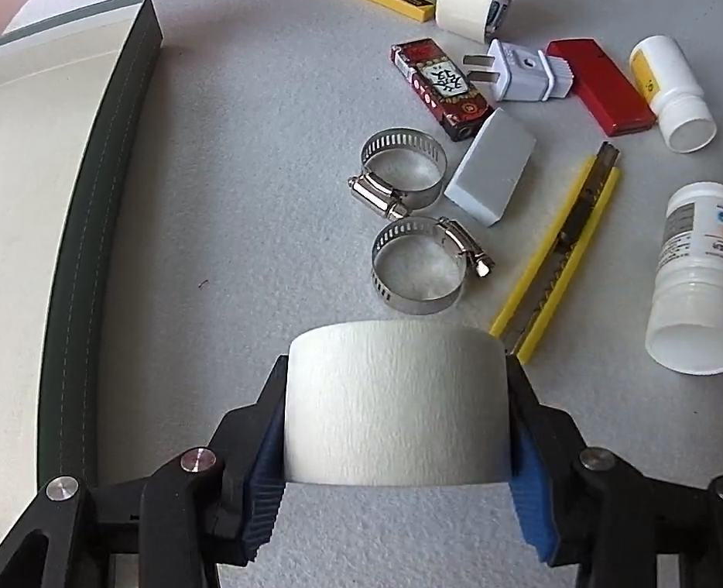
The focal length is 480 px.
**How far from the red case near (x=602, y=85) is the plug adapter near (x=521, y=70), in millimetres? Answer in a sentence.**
A straight line from the plug adapter near (x=521, y=70) to the red case near (x=602, y=85) would be 50 millimetres long.

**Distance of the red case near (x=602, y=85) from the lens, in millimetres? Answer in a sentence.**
The distance from the camera to the red case near (x=602, y=85) comes out to 208 millimetres.

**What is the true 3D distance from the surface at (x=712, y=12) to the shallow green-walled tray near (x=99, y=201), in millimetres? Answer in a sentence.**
Taking depth into account, the surface at (x=712, y=12) and the shallow green-walled tray near (x=99, y=201) are 486 millimetres apart.

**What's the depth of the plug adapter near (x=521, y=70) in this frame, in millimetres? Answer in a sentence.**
In camera coordinates, the plug adapter near (x=521, y=70) has a depth of 201 millimetres.

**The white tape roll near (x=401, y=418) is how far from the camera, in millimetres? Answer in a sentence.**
The camera is separated from the white tape roll near (x=401, y=418) by 82 millimetres.

